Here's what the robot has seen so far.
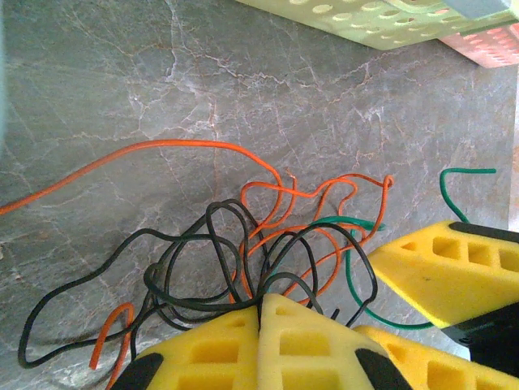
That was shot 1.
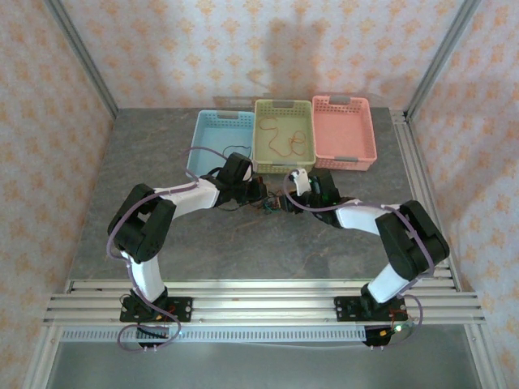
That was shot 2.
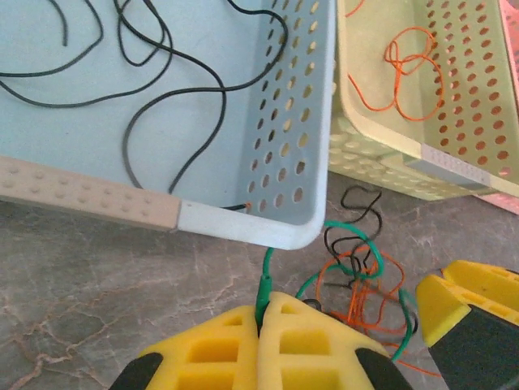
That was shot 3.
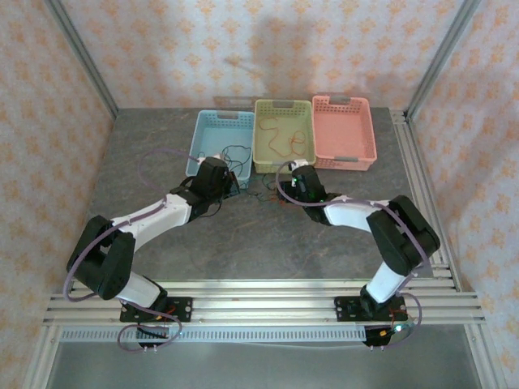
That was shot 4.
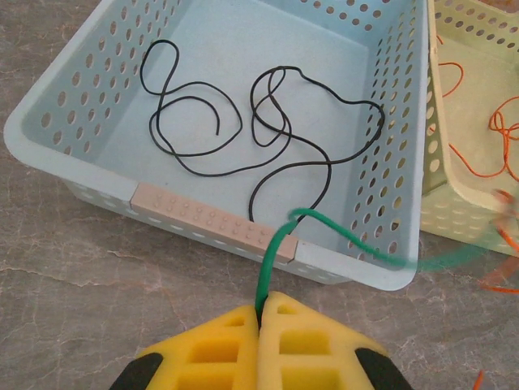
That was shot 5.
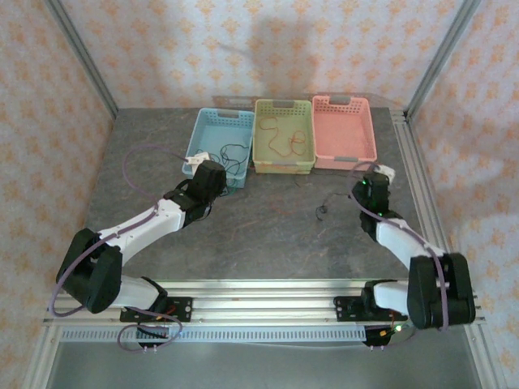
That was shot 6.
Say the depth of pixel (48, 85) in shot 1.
I'd say 3.9 inches.

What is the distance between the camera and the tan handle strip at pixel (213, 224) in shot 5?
It's 5.7 inches away.

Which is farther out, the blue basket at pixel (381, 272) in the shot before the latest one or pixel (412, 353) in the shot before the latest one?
Pixel (412, 353) in the shot before the latest one lies farther out.

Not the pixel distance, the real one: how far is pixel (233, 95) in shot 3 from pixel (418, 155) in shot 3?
Looks like 5.1 inches.

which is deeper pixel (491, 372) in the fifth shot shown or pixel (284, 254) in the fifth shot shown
Looks like pixel (491, 372) in the fifth shot shown.

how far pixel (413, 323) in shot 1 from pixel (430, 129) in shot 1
Roughly 6.7 inches in a straight line.

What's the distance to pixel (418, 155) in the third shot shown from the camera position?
7.4 inches.

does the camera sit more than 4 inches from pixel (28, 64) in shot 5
yep

